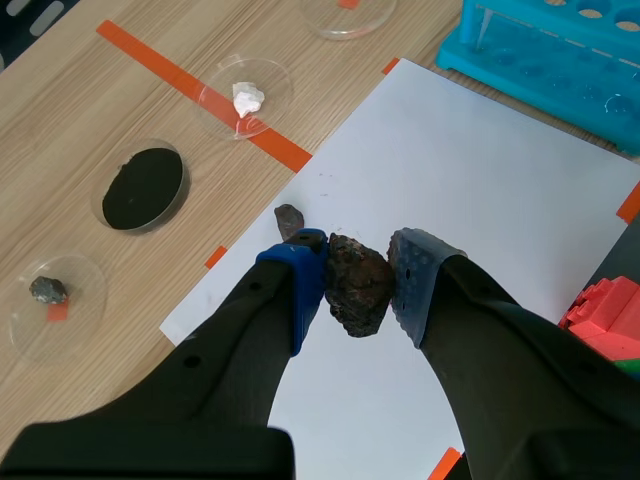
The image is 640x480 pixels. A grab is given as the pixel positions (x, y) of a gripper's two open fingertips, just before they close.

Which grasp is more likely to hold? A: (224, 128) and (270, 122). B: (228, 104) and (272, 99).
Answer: B

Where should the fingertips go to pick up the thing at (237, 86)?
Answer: [[225, 108], [276, 95]]

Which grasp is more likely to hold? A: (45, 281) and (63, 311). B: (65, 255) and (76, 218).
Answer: A

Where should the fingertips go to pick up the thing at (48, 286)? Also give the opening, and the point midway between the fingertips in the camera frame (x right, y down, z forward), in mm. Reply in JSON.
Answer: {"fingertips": [[45, 317], [68, 269]], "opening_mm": 41, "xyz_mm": [-218, 38, 319]}

